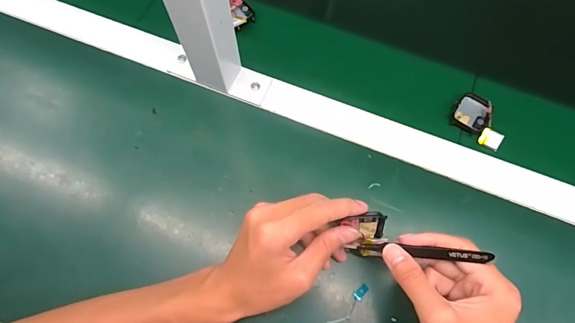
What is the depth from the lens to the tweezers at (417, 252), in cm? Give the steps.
Edges: (356, 248), (495, 256)
Physical size across the line of sight ≈ 11.7 cm
Apparent size = √((495 − 356)² + (256 − 248)²) = 139 px
Focal length ≈ 380 px
Distance from the camera = focal length × physical size ÷ apparent size = 380 × 11.7 ÷ 139 = 32.0 cm
